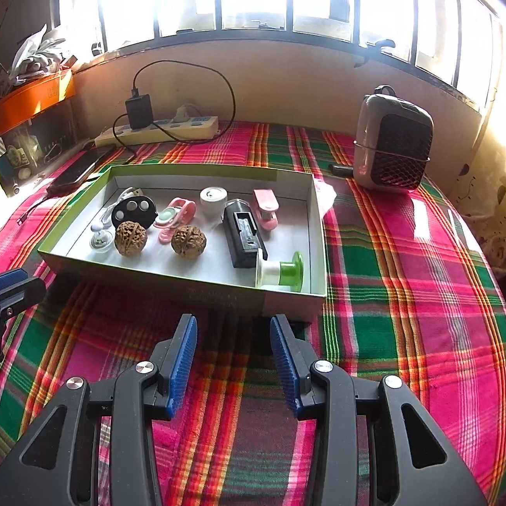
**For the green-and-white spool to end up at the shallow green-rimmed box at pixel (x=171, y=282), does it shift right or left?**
left

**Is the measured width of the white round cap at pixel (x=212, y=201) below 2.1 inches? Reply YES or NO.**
YES

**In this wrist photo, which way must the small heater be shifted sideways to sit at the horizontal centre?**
left

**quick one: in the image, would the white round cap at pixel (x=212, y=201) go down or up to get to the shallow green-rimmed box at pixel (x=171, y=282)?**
down

